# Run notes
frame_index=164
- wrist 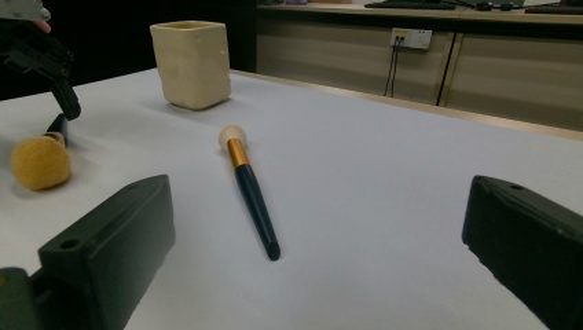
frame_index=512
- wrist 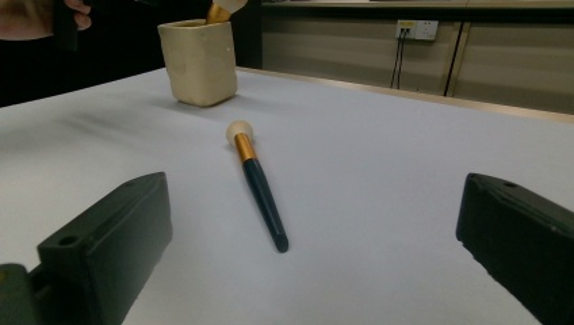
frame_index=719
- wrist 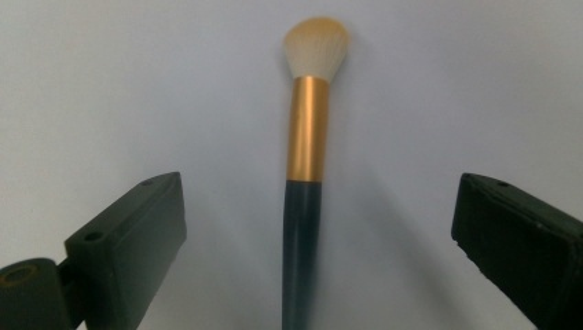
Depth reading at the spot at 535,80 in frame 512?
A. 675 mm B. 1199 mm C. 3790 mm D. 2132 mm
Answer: B.
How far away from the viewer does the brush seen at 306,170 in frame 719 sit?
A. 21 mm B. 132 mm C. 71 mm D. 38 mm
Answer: B.
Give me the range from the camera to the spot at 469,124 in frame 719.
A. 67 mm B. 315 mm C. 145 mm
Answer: C.
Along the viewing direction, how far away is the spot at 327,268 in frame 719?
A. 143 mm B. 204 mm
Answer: A.
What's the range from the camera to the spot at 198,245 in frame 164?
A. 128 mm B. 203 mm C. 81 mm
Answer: B.
